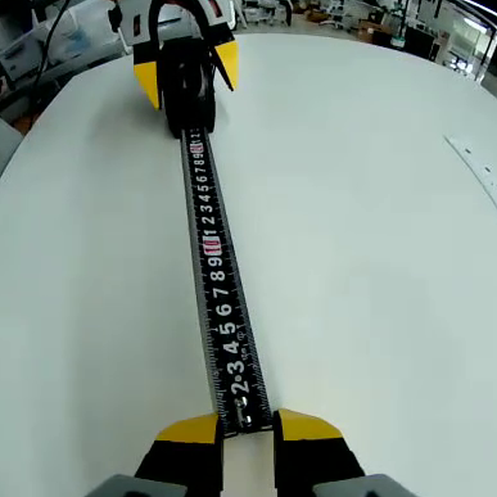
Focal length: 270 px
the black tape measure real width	2.3 centimeters
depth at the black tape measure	12.4 centimeters
